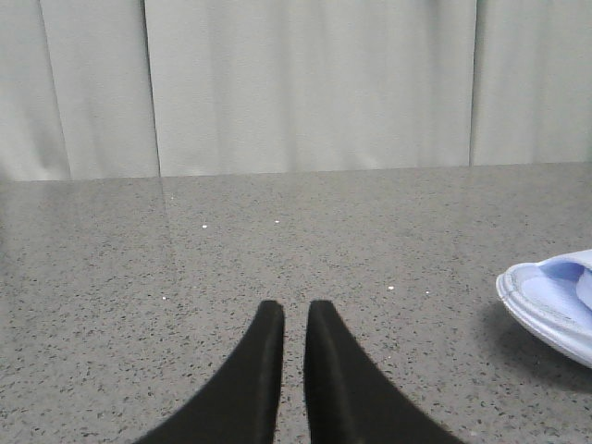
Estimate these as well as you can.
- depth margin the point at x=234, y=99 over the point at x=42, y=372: 347 mm
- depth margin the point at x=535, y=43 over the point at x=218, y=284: 263 mm
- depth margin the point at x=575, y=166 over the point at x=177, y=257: 240 mm
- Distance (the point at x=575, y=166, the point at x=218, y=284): 539 mm
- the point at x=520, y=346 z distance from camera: 270 mm
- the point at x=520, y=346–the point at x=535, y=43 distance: 488 mm
